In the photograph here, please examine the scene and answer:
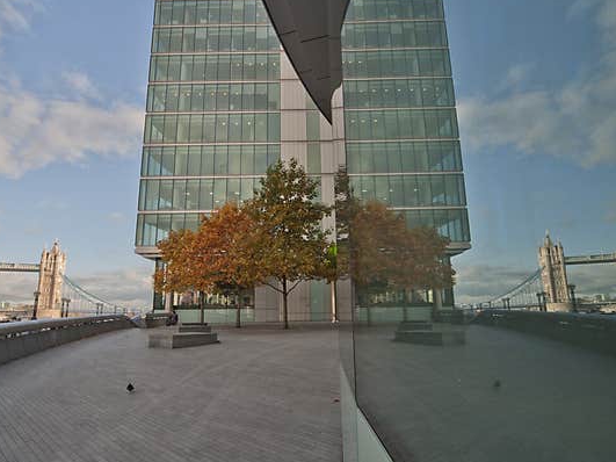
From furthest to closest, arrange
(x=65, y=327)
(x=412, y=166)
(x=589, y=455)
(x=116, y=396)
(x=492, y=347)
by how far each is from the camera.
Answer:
(x=65, y=327)
(x=116, y=396)
(x=412, y=166)
(x=492, y=347)
(x=589, y=455)

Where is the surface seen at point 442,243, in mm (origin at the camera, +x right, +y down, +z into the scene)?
(639, 73, 1975)

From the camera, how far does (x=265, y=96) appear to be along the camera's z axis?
4119 cm

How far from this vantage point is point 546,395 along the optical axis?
43.7 inches

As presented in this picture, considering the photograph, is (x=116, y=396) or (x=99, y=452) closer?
(x=99, y=452)

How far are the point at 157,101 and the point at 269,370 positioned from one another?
37462mm

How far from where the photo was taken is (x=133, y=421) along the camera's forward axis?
5.21 m

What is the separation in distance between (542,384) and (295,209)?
22064 mm

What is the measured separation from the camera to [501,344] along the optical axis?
1378 mm

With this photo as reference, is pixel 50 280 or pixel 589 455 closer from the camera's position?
pixel 589 455

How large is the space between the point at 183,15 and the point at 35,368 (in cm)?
4374

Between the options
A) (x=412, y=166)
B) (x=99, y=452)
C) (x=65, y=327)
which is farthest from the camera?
(x=65, y=327)

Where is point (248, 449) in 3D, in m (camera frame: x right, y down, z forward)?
(-0.66, 2.44, 4.23)

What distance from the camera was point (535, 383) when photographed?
1.17 metres

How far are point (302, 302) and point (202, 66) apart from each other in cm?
2547

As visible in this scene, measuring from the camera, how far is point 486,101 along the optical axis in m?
1.46

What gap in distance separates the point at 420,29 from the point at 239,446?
168 inches

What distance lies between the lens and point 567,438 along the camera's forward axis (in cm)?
99

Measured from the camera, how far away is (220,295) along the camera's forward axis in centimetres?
3234

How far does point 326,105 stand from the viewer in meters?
12.8

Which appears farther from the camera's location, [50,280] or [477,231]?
[50,280]

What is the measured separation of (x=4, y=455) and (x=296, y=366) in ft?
22.1

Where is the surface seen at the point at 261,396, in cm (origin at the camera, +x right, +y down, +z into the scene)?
(-81, 288, 668)
